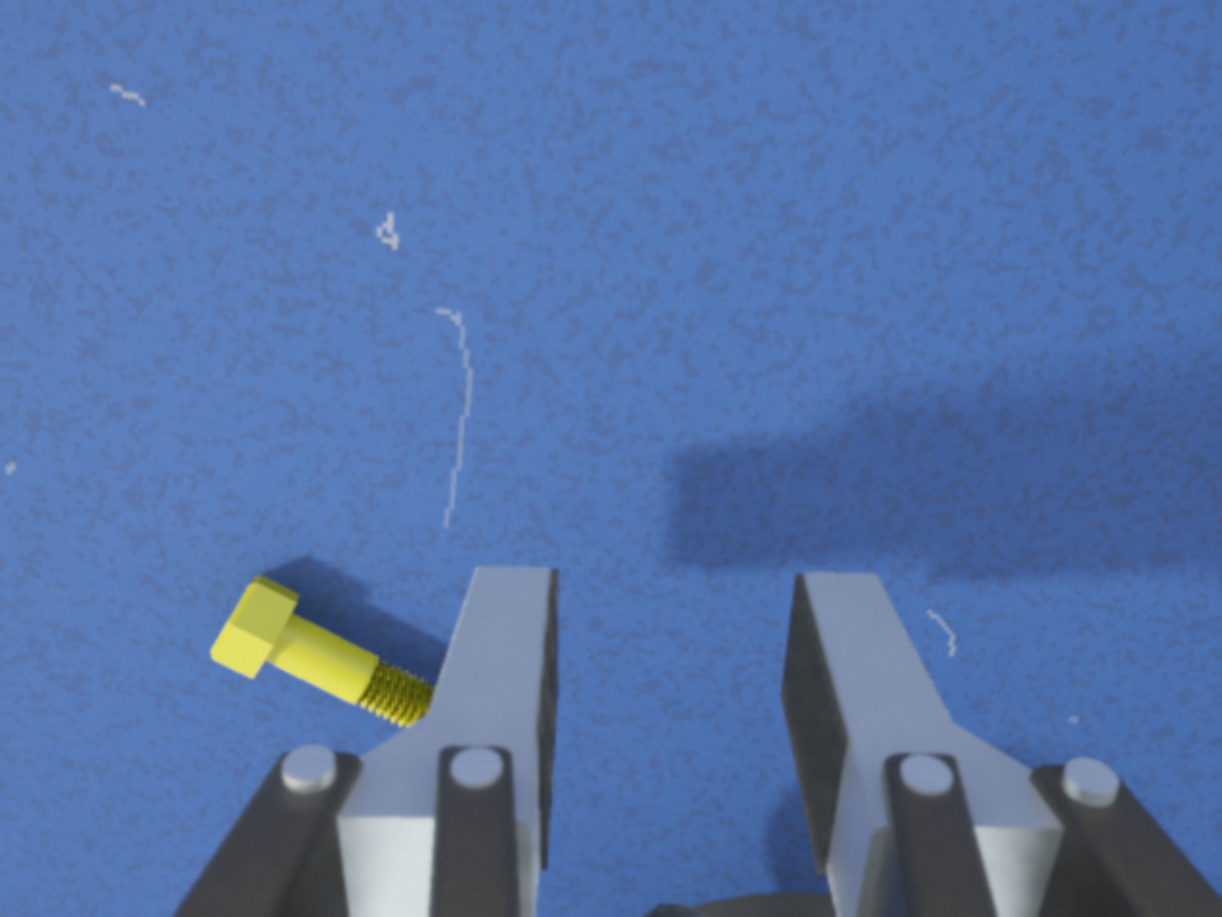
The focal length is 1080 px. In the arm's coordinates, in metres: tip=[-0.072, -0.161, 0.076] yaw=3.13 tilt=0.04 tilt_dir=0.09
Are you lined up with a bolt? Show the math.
Bolt: at (316, 656)
Spot straight below the gripper: (671, 533)
Gap right in the image: about -0.051 m
Gap up in the image: about -0.018 m
Image right, in the arm's axes = (cos(yaw), sin(yaw)) = (cos(3.13), sin(3.13)) = (-1.000, 0.012)
Image up, in the arm's axes = (-sin(yaw), cos(yaw)) = (-0.012, -1.000)
Move = gap right * image right + gap up * image up = -0.051 * (-1.000, 0.012) + (-0.018) * (-0.012, -1.000) = (0.051, 0.017) m
Target = tip + move = (-0.072, -0.161) + (0.051, 0.017) = (-0.021, -0.144) m
Length of the move = sqrt(0.051^2 + 0.017^2) = 0.054 m
Lined up (within 0.02 m)? 0.054 >= 0.02, so no
